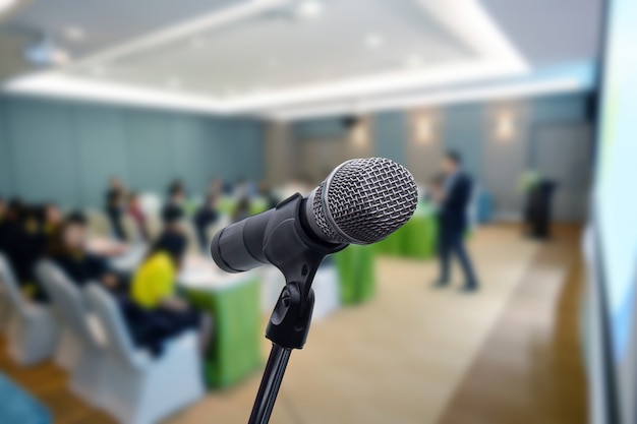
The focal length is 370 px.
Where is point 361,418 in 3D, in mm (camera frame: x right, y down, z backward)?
(100, 479, -853)

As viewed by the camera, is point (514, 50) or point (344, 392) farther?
point (514, 50)

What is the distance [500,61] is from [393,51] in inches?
73.6

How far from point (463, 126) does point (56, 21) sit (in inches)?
322

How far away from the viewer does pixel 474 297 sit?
3.95 metres

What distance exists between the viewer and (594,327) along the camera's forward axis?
4.95 ft

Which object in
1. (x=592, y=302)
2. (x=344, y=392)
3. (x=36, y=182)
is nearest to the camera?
(x=344, y=392)

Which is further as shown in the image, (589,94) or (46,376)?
(589,94)

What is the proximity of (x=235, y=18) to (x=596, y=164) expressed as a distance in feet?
11.8

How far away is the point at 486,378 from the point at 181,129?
9012 mm

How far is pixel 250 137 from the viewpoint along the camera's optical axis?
1093cm

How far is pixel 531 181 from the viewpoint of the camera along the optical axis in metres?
6.98

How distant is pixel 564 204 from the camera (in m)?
8.25

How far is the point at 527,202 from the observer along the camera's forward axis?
7.31 meters

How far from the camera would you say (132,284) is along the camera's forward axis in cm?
240

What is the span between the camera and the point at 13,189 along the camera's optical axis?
689cm

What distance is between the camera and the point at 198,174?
386 inches

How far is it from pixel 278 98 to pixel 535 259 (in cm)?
595

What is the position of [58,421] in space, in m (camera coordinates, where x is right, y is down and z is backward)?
(-1.42, 1.15, -2.01)

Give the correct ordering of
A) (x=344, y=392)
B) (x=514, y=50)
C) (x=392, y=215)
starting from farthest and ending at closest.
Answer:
1. (x=514, y=50)
2. (x=344, y=392)
3. (x=392, y=215)

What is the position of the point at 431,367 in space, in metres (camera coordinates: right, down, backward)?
(0.74, 1.01, -2.40)

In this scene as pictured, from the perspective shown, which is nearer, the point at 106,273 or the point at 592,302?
the point at 592,302

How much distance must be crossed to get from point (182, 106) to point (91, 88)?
195 cm
